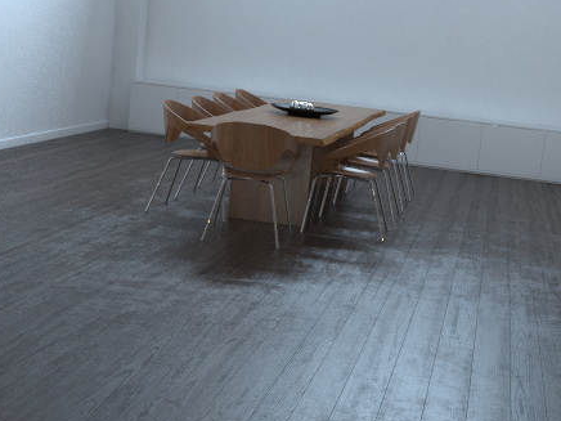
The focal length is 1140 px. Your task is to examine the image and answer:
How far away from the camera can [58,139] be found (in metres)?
12.6

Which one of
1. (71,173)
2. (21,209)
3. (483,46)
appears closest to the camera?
(21,209)

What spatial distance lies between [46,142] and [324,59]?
11.9 ft

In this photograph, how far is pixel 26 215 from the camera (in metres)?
8.12

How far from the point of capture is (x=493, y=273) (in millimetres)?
7616

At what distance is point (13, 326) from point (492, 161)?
29.0 ft

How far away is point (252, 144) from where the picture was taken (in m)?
7.69

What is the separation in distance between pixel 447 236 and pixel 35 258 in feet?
11.3

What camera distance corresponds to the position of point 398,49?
1383 cm

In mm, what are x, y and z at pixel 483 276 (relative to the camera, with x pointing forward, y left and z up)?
(7500, -1347, -437)

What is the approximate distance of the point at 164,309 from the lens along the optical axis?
593cm

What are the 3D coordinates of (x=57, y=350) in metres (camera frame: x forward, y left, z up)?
(5.08, 0.96, -0.61)

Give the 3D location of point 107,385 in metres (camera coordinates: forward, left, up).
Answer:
(4.67, 0.69, -0.70)

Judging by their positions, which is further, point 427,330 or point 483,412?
point 427,330

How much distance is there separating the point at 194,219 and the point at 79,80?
514 cm

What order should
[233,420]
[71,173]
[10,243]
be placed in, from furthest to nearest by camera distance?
[71,173] → [10,243] → [233,420]

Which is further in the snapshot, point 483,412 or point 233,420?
point 483,412

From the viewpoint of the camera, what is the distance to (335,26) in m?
13.9

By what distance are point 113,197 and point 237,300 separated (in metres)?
3.22

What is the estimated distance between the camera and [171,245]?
7.57 meters

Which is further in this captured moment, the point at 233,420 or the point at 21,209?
the point at 21,209

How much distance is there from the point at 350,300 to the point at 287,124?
2589 millimetres

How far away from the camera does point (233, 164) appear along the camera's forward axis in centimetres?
776
